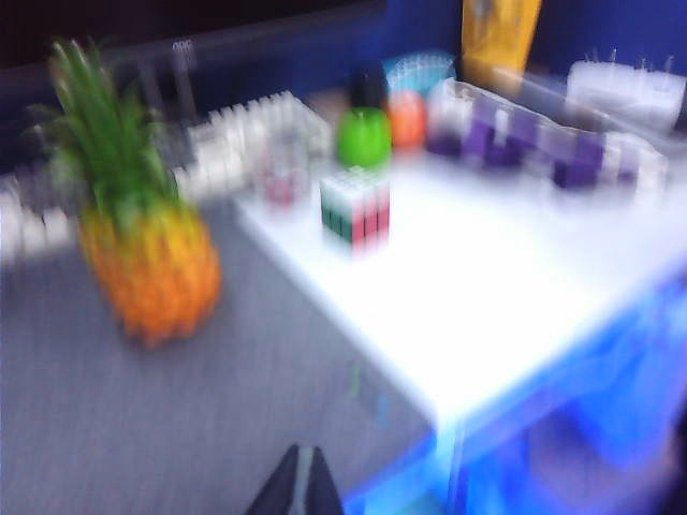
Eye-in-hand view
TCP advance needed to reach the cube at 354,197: 16.4 in
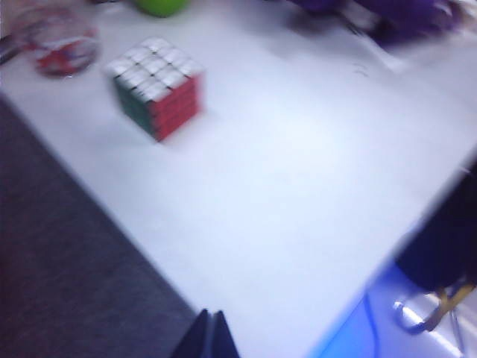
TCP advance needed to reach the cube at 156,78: 8.4 in
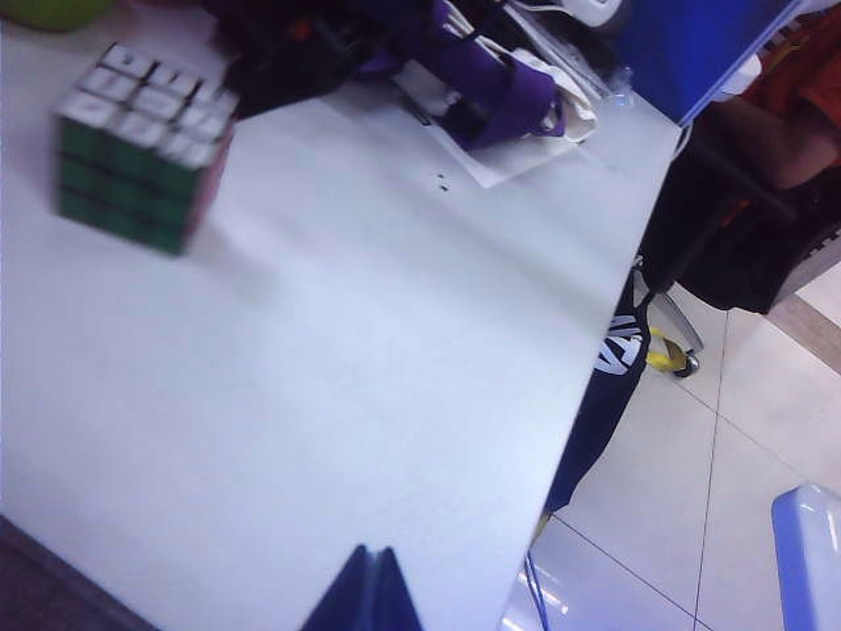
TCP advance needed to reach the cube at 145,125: 6.9 in
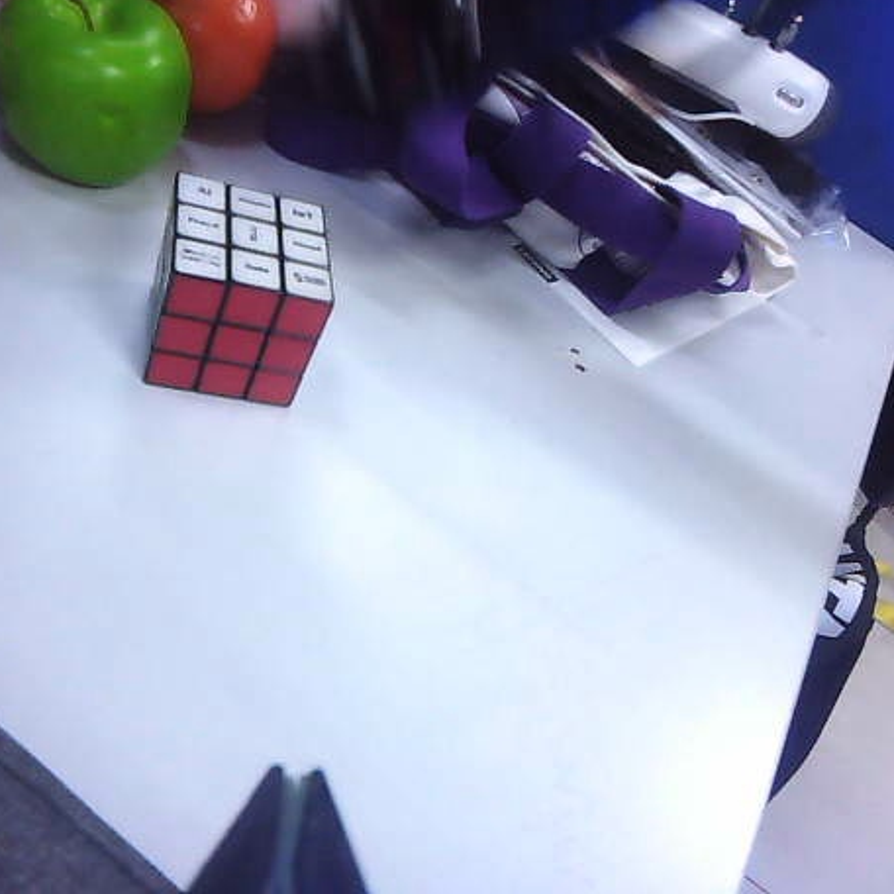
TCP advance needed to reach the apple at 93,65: 11.7 in
